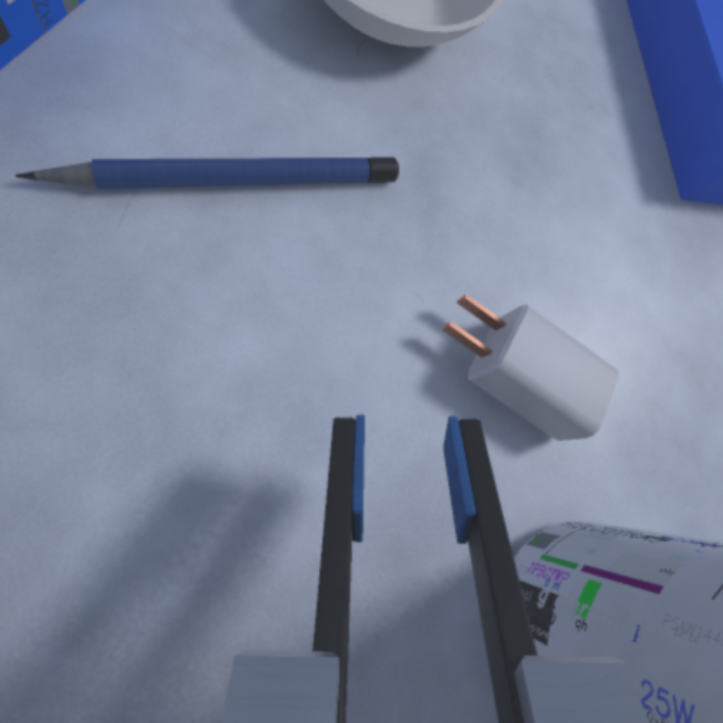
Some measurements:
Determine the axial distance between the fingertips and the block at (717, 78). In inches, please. 6.6 in.
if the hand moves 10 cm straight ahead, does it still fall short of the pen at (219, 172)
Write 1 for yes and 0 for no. 0
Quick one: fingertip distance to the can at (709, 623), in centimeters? 7.1 cm.
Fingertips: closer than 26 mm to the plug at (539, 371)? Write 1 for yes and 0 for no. 0
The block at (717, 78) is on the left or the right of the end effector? Right.
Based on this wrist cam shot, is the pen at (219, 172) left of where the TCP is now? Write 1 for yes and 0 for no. 1
